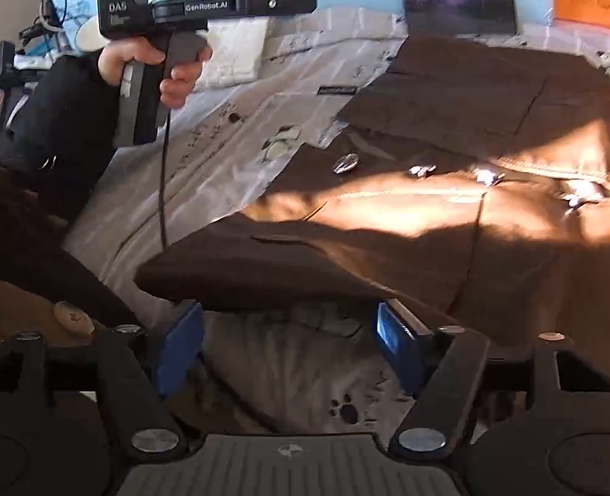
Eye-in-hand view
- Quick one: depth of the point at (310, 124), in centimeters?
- Approximately 44.8 centimeters.
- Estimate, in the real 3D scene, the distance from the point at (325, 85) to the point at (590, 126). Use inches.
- Approximately 11.6 inches.
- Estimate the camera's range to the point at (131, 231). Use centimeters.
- Approximately 38.9 centimeters.
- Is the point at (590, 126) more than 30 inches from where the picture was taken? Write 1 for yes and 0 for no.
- 0
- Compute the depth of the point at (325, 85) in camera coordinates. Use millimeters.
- Approximately 498 millimeters.
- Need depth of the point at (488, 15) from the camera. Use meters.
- Approximately 0.537 meters.
